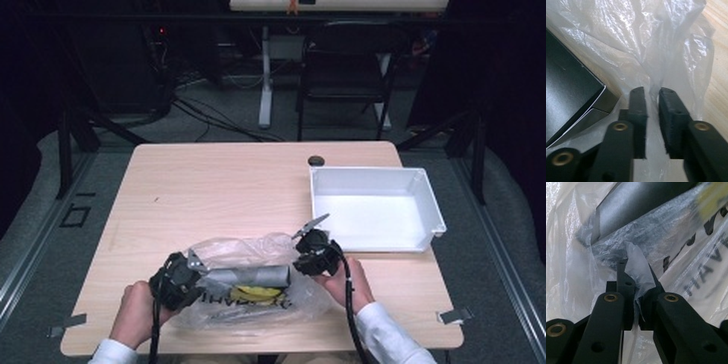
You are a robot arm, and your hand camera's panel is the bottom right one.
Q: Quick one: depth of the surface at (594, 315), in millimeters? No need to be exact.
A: 63 millimetres
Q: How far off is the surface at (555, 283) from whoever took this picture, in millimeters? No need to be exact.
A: 164 millimetres
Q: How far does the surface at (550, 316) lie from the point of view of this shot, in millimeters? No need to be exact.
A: 160 millimetres
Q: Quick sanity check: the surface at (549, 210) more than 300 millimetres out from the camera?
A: nope
